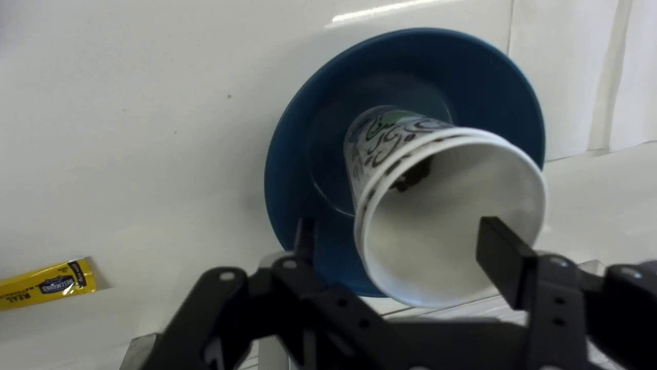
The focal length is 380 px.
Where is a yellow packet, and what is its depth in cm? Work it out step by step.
Position in the image: (62, 280)
Endpoints: (41, 268), (48, 301)
Apparent size = √((48 - 41)² + (301 - 268)²) = 34 px
True size ≈ 2.7 cm
Distance = focal length × true size / apparent size = 380 × 2.7 / 34 = 30.2 cm
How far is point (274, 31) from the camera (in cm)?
24.2
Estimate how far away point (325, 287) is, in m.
0.10
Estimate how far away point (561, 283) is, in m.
0.10
